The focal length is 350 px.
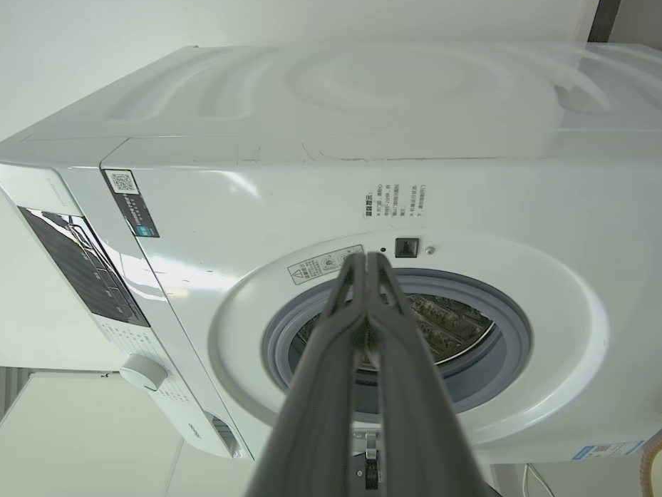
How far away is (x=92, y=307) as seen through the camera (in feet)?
1.371

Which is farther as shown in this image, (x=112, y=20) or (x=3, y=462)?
(x=3, y=462)

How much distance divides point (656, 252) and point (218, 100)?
46.5 cm

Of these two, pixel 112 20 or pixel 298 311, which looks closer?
pixel 298 311

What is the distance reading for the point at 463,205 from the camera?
27.4 centimetres

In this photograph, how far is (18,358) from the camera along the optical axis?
144.1 cm

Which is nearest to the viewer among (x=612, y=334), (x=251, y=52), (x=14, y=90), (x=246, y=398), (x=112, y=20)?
(x=612, y=334)

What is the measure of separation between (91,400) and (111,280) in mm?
1361

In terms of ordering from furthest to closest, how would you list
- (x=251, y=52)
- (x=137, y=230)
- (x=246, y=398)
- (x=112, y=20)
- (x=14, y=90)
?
1. (x=14, y=90)
2. (x=112, y=20)
3. (x=251, y=52)
4. (x=246, y=398)
5. (x=137, y=230)

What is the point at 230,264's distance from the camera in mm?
335

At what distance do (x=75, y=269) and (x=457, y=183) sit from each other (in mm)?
381

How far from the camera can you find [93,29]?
2.420 ft

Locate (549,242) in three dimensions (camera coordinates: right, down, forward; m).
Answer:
(0.192, -0.005, 0.291)

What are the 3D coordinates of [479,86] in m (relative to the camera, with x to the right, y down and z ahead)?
(0.179, -0.195, 0.402)

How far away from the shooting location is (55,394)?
1435 mm

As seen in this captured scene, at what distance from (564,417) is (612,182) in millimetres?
418

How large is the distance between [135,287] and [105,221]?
82 millimetres

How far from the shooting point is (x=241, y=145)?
28.9 centimetres

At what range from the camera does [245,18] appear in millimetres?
727

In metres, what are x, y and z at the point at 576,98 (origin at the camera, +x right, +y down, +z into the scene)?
(0.274, -0.168, 0.360)

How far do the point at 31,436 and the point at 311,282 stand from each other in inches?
61.55

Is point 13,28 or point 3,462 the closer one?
point 13,28

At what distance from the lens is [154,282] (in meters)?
0.363
